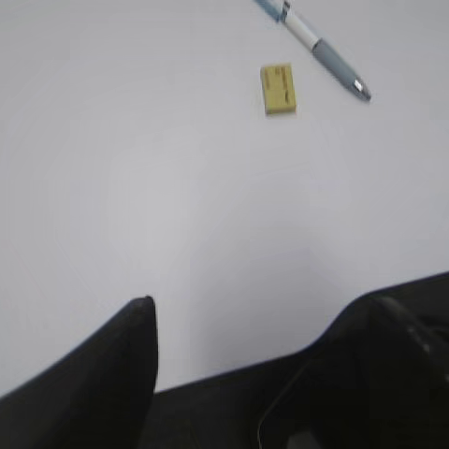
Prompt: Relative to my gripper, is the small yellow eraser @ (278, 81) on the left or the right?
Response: Right

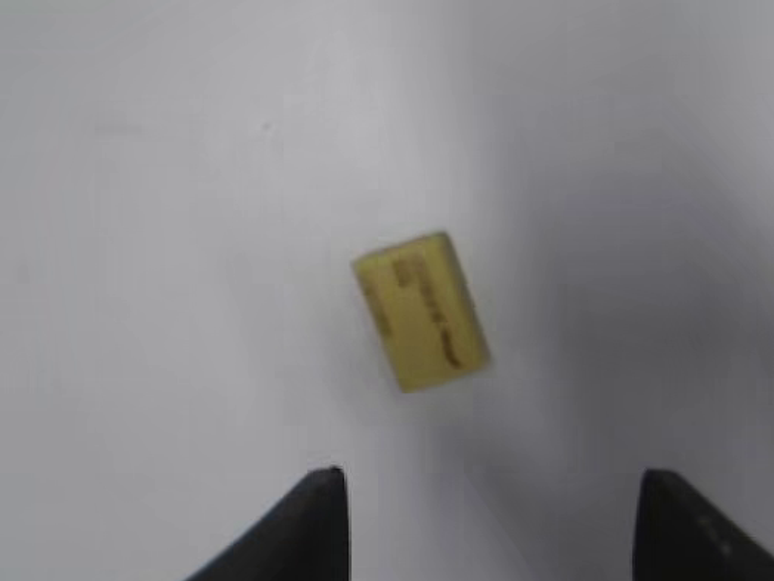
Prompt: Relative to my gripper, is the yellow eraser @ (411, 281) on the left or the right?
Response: Left

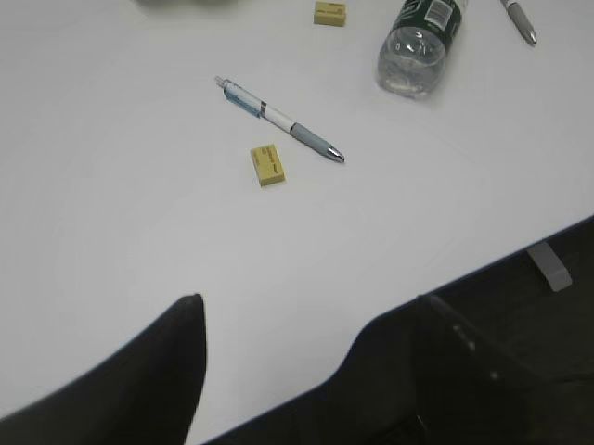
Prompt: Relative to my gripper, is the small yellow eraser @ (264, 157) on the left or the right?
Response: Left

